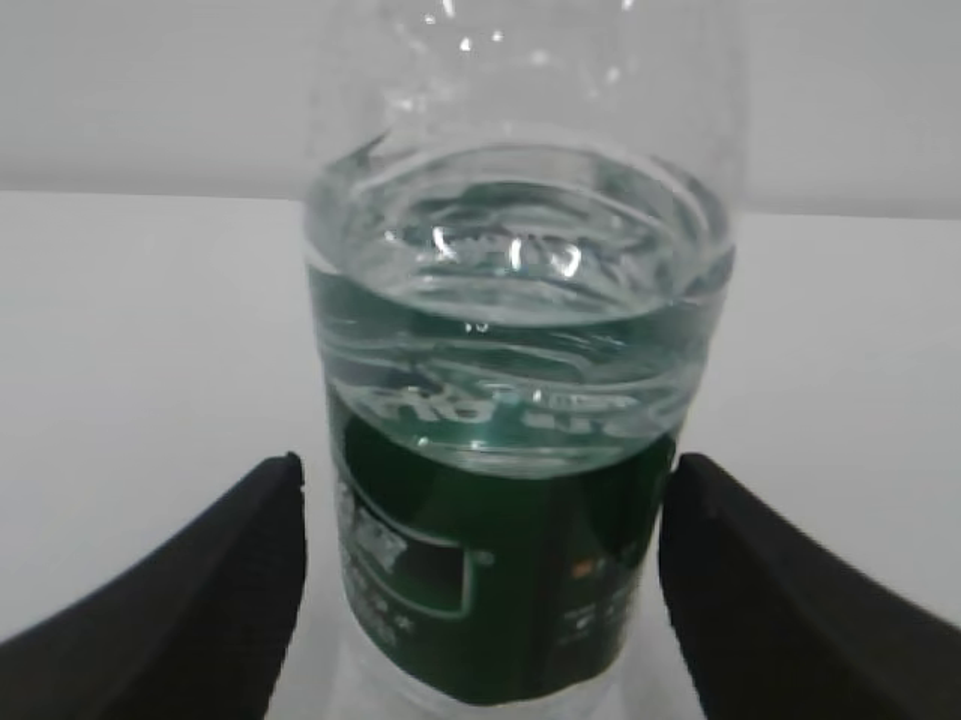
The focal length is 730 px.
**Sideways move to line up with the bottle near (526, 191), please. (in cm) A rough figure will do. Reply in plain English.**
The side offset from the fingertips to the bottle near (526, 191) works out to 3 cm right.

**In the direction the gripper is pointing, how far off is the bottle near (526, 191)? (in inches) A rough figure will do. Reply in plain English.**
In the pointing direction, the distance still to close between the jaws and the bottle near (526, 191) is 9 in.

